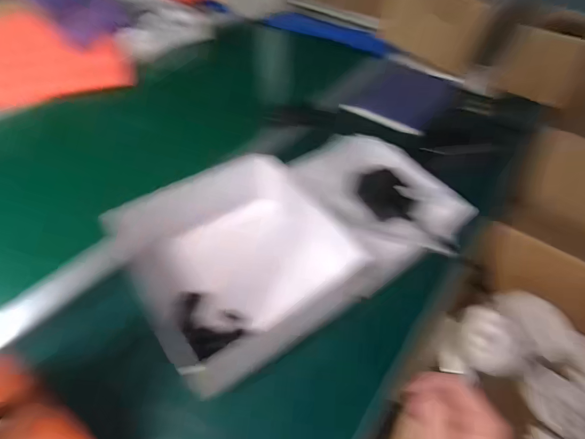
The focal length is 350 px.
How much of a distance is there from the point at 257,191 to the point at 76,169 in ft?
2.252

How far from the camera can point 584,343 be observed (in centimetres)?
67.1

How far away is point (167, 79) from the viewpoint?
1.003 m

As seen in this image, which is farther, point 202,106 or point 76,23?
point 202,106

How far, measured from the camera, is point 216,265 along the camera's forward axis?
0.443 meters

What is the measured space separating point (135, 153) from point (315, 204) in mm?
771

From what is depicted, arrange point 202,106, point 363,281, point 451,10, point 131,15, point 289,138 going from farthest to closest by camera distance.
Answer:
1. point 202,106
2. point 131,15
3. point 451,10
4. point 289,138
5. point 363,281

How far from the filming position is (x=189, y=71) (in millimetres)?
1041

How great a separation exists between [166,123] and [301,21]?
511 mm

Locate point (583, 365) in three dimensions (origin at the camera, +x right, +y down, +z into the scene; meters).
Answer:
(0.545, 0.273, 0.657)

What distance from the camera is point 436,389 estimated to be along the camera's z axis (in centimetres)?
34.1

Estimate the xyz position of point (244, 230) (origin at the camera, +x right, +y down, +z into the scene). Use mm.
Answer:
(-63, 14, 462)

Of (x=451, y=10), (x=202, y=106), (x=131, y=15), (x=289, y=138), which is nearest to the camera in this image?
(x=289, y=138)

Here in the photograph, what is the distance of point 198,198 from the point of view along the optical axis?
1.470 feet

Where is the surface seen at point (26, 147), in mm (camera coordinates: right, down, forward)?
(-592, -161, 782)

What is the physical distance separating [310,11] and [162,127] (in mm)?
600

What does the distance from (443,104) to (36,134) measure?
2.881ft

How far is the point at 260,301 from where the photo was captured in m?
0.423

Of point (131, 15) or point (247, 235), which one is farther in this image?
point (131, 15)

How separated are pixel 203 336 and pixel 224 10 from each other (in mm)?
990

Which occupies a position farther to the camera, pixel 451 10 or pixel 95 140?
pixel 95 140

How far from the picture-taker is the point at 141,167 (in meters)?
1.054

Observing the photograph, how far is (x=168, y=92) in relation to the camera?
1.023 metres
